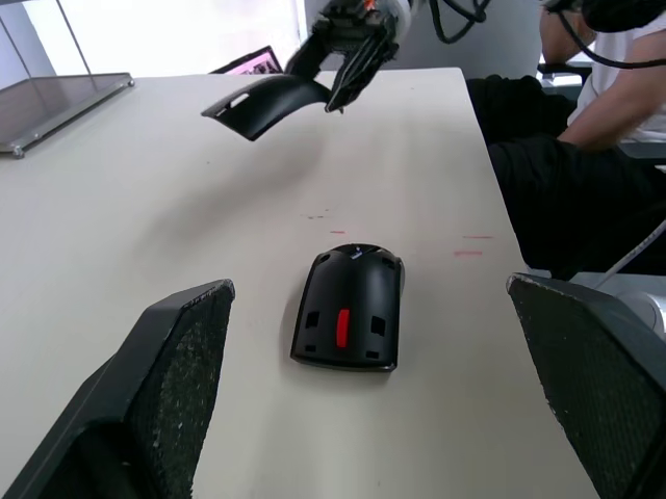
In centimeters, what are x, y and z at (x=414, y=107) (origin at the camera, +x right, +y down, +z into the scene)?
(9.6, -18.4, 52.8)

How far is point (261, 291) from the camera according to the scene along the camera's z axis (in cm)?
28.3

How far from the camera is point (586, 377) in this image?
0.073m

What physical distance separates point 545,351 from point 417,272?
0.638 feet

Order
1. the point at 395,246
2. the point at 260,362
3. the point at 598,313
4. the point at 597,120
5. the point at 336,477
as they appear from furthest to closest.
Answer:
the point at 597,120
the point at 395,246
the point at 260,362
the point at 336,477
the point at 598,313

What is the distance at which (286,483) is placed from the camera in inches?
7.11

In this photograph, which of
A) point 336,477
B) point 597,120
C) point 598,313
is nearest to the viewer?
point 598,313

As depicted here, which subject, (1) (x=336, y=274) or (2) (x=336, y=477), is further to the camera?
(1) (x=336, y=274)

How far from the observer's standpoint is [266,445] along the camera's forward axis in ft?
0.643

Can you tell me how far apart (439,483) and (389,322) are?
0.257ft

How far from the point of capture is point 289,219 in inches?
13.76

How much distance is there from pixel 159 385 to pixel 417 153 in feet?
1.295

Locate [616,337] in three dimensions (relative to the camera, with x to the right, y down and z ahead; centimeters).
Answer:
(4.4, 1.4, 6.6)

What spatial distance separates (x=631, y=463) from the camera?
6.3cm

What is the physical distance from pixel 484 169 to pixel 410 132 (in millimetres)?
112

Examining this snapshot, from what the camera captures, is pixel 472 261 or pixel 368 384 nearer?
pixel 368 384

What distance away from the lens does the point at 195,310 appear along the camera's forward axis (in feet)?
0.255

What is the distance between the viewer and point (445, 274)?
27.9 centimetres

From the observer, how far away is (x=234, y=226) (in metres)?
0.350

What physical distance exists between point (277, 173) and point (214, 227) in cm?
9.9

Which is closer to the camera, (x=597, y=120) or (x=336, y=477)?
(x=336, y=477)

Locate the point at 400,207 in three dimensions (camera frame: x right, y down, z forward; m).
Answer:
(0.051, -0.037, 0.348)

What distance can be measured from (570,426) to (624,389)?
0.068 feet
